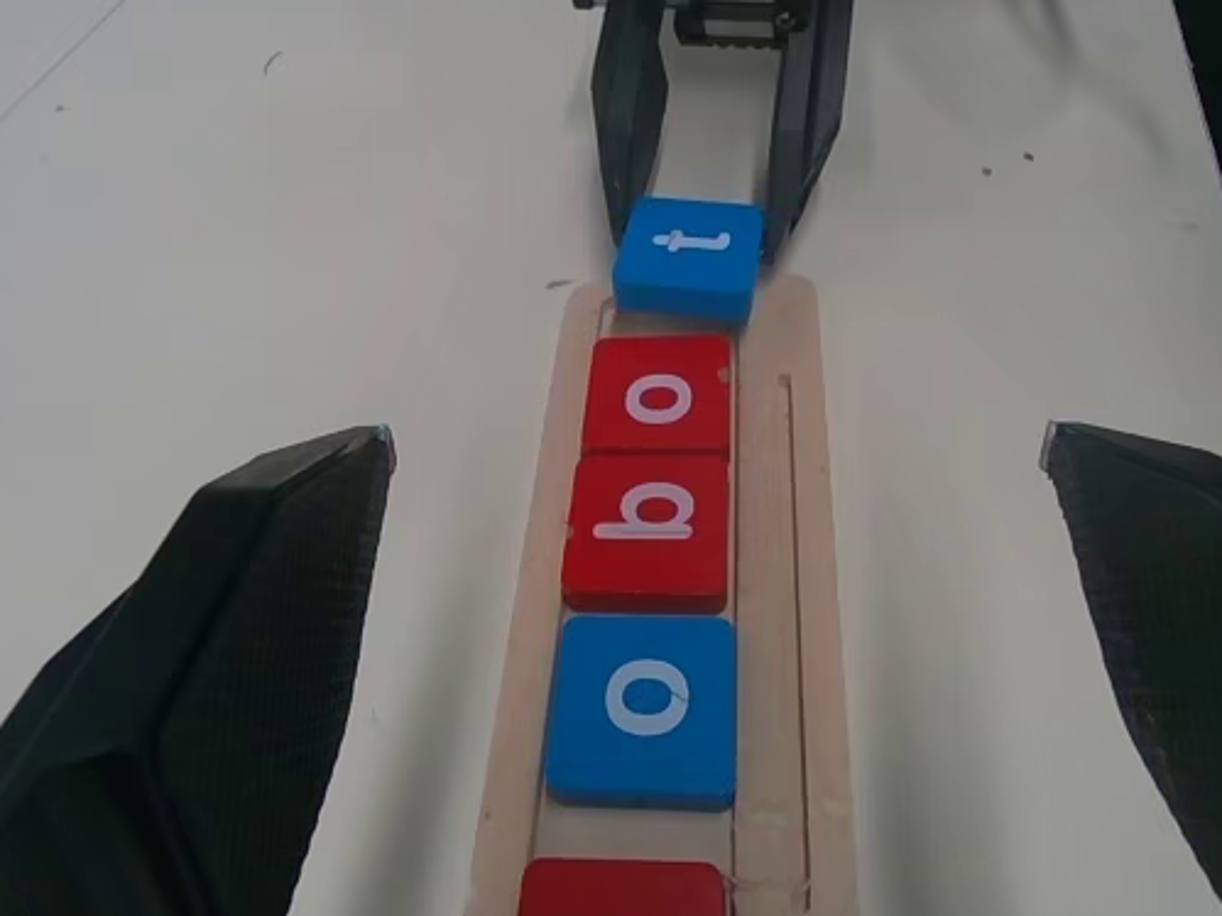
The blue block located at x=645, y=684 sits 0.152 m from the camera.
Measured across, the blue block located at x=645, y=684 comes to 0.029 m.
